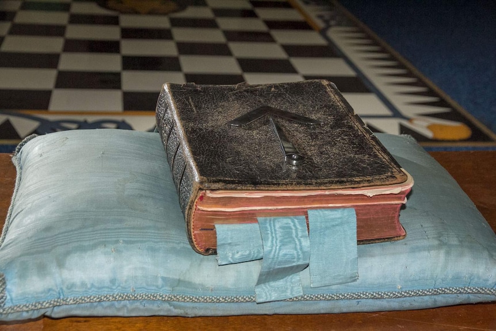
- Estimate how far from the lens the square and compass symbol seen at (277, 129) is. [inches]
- It's about 35.4 inches away.
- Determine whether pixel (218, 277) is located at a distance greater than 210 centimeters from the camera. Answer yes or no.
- no
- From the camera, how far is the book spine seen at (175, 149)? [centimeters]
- The depth is 89.1 centimeters.
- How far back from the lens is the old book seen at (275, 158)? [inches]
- That's 33.6 inches.
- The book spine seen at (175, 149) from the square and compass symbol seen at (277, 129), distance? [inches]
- 4.2 inches
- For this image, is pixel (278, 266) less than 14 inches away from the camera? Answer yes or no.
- no
